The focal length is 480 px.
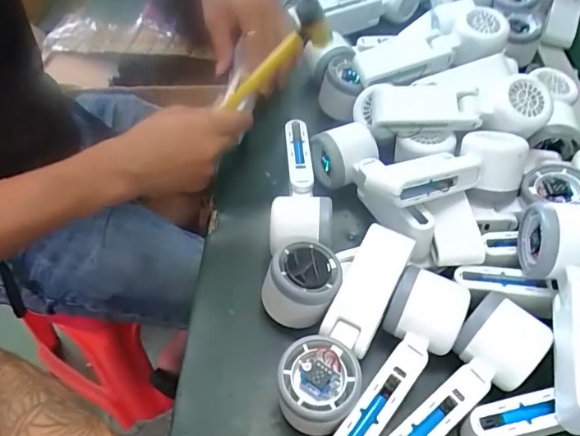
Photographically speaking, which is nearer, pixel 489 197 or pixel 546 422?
pixel 546 422

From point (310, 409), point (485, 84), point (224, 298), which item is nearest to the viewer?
point (310, 409)

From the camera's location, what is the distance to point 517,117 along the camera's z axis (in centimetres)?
46.1

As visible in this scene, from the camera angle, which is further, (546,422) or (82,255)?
(82,255)

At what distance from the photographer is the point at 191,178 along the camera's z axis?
477 mm

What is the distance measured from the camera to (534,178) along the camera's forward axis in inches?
17.67

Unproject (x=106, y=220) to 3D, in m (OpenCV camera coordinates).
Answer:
(-0.256, 0.003, 0.666)

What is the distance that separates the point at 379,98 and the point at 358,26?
0.871 ft

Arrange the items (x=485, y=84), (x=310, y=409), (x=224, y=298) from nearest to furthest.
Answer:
(x=310, y=409)
(x=224, y=298)
(x=485, y=84)

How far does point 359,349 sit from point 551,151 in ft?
0.990

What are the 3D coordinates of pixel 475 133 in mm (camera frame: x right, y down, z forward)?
(179, -81, 461)

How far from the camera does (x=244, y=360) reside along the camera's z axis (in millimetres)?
395

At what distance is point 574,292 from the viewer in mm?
334

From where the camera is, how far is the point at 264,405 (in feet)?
1.216

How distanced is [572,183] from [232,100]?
33.5cm

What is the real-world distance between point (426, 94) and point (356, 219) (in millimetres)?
151

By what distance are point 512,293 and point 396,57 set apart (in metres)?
0.329

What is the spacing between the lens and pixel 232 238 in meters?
0.445

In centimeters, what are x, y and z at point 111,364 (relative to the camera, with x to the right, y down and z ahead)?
(-31.4, 25.6, 83.8)

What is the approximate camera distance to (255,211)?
18.97 inches

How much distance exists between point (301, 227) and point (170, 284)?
31.6 cm

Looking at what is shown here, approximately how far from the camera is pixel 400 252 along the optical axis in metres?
0.379

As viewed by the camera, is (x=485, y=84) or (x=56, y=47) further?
(x=56, y=47)
